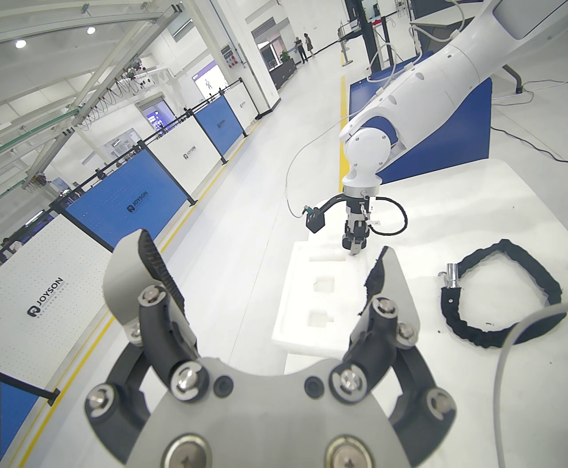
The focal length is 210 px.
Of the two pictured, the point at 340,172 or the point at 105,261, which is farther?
the point at 105,261

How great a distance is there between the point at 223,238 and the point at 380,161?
2.08 metres

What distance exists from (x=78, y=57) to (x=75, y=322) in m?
6.12

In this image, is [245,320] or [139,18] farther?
[139,18]

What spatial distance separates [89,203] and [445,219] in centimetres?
334.7

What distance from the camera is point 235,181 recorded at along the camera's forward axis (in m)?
3.43

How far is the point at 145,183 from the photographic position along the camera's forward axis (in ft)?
10.16

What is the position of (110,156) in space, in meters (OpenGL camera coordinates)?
(-4.163, 2.101, -5.284)

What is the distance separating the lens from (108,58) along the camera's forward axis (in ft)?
16.54

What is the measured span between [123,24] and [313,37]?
519.9 cm

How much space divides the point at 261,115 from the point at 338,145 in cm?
437.5

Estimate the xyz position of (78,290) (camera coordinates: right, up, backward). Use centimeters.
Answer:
(-221.4, -60.6, -230.9)

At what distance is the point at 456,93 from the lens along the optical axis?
0.30 meters

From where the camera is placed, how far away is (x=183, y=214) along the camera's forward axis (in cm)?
354.5

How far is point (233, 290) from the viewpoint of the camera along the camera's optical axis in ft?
5.52

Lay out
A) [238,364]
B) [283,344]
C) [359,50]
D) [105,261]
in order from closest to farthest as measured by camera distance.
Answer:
1. [283,344]
2. [238,364]
3. [105,261]
4. [359,50]

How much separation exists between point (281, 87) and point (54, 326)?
808.9 cm

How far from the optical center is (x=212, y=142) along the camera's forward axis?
14.074 feet

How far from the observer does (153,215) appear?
3.16 metres

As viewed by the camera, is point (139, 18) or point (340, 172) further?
point (139, 18)

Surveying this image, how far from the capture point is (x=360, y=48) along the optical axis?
532.8cm

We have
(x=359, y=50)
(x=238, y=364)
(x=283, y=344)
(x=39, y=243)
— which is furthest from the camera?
(x=359, y=50)

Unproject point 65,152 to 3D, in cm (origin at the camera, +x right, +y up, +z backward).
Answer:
(-508.0, 210.7, -486.0)
